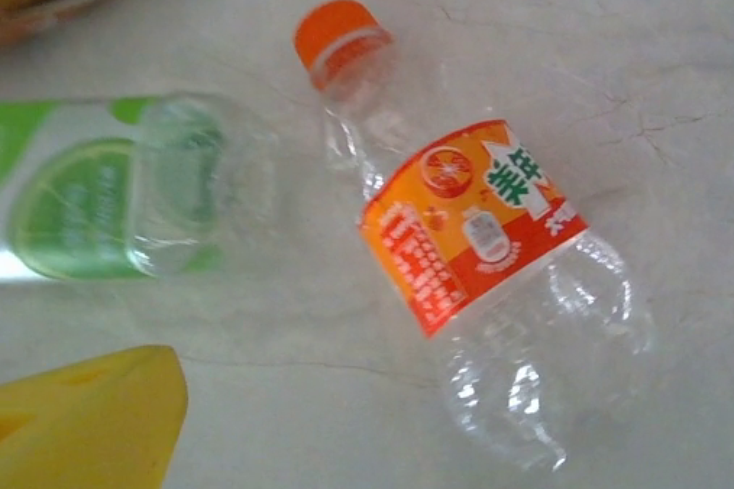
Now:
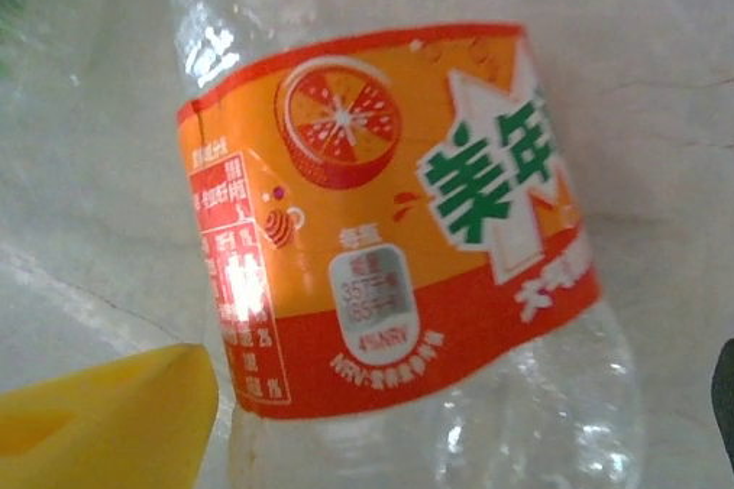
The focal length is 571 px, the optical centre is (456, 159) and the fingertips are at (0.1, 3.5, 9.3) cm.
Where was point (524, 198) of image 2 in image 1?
[533, 185]
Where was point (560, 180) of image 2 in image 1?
[546, 177]
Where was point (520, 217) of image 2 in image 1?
[534, 193]
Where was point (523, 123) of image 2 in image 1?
[520, 156]
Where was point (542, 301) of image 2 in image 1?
[558, 227]
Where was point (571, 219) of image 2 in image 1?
[558, 193]
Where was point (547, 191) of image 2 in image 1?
[543, 182]
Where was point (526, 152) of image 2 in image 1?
[526, 167]
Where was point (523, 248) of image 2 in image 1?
[540, 205]
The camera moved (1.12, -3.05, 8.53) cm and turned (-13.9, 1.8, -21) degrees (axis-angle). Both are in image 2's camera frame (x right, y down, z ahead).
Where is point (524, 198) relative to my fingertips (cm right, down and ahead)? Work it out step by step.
In image 1: (533, 185)
Lens distortion: small
Without the rotation = (533, 185) rotated by (13.9, -1.8, 21) degrees = (527, 71)
Parallax in y = 71 − 198 = -127 px
Pixels from centre = 71 − 159 = -88 px
Depth = (focal length × move down − pixels from centre × move ahead) ÷ parallax = (571 × (-3.05) − (-88) × 8.53) ÷ (-127) = (-1741.55 − (-750.64)) ÷ (-127) = -990.91 ÷ (-127) = 7.8 cm
Right of the camera = (x − centre x) × depth ÷ focal length = (524 − 456) × 7.8 ÷ 571 = 0.9 cm
Down from the camera = (y − centre y) × depth ÷ focal length = (198 − 159) × 7.8 ÷ 571 = 0.5 cm
From the fingertips = (right, down, depth) − fingertips = (0.9, 0.5, 7.8) − (0.1, 3.5, 9.3) = (0.8, -3.0, -1.5) cm
Between the fingers? no
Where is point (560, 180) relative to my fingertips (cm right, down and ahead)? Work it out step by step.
In image 1: (546, 177)
Lens distortion: small
Without the rotation = (546, 177) rotated by (13.9, -1.8, 21) degrees = (542, 69)
Parallax in y = 69 − 180 = -111 px
Pixels from centre = 69 − 159 = -90 px
Depth = (focal length × move down − pixels from centre × move ahead) ÷ parallax = (571 × (-3.05) − (-90) × 8.53) ÷ (-111) = (-1741.55 − (-767.7)) ÷ (-111) = -973.85 ÷ (-111) = 8.8 cm
Right of the camera = (x − centre x) × depth ÷ focal length = (560 − 456) × 8.8 ÷ 571 = 1.6 cm
Down from the camera = (y − centre y) × depth ÷ focal length = (180 − 159) × 8.8 ÷ 571 = 0.3 cm
From the fingertips = (right, down, depth) − fingertips = (1.6, 0.3, 8.8) − (0.1, 3.5, 9.3) = (1.5, -3.2, -0.5) cm
Between the fingers? no
